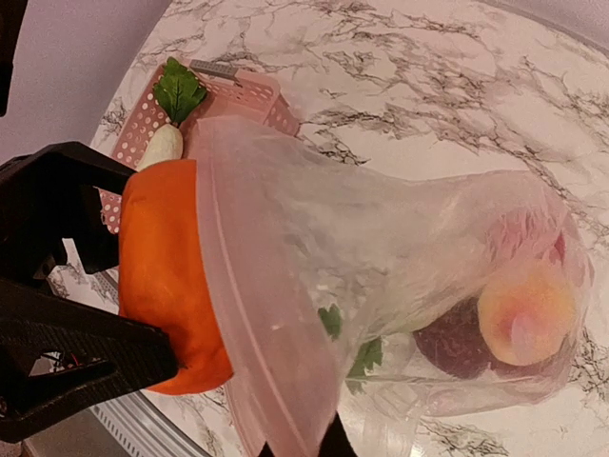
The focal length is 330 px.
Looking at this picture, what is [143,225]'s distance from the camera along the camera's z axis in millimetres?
74

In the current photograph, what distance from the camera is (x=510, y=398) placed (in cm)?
25.0

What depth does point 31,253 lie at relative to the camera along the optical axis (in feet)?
0.367

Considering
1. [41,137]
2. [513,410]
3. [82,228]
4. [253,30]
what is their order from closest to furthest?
[82,228]
[513,410]
[253,30]
[41,137]

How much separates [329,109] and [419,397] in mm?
330

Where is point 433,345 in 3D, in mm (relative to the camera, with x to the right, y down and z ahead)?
(128, 112, 275)

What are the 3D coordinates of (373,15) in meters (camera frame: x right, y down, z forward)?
(0.102, -0.279, 0.368)

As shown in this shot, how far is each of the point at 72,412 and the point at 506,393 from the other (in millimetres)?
352

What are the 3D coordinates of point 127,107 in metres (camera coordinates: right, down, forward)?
(-0.308, -0.215, 0.517)

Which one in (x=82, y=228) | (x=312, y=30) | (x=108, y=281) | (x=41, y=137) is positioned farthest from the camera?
(x=41, y=137)

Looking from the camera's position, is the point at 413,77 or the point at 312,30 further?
the point at 312,30

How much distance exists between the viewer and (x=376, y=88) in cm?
35.3

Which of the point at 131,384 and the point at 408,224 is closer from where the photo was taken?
the point at 131,384

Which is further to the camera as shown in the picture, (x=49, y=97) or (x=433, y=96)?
(x=49, y=97)

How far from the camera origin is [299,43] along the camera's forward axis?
0.401 m

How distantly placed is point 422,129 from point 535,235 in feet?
0.540

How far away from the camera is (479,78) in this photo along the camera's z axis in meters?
0.309

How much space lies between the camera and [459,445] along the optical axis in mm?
260

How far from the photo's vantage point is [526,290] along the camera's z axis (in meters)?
0.257

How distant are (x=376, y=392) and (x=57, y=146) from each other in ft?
1.076

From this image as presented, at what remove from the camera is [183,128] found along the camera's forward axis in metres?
0.444

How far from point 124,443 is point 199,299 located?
0.553 m

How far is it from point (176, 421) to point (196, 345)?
1.371ft
